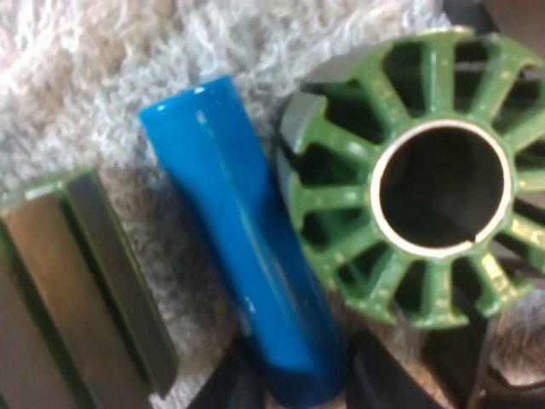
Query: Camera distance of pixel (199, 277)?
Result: roughly 103 mm
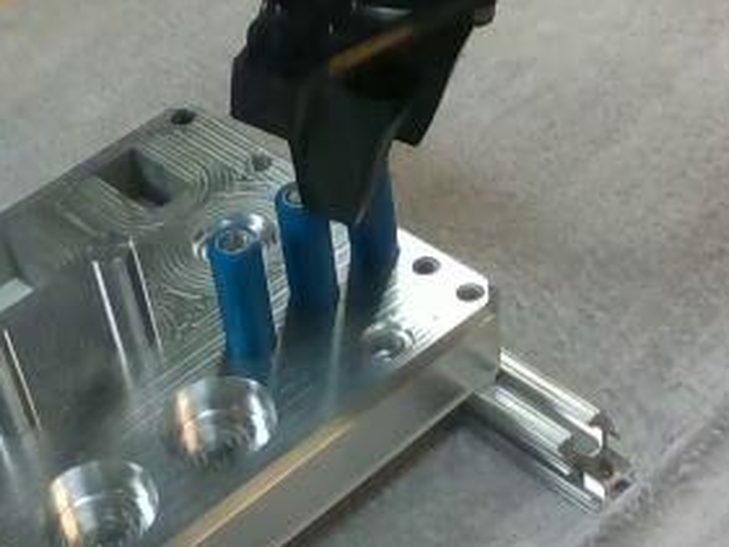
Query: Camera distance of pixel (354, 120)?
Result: roughly 464 mm
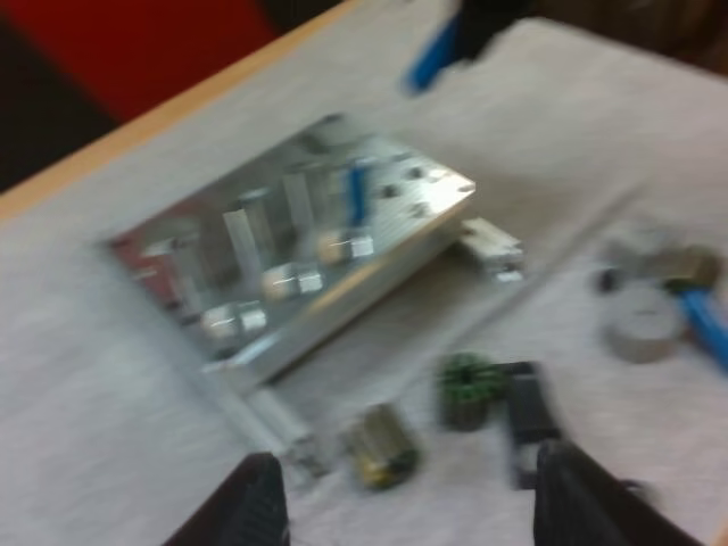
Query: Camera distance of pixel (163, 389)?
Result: roughly 514 mm
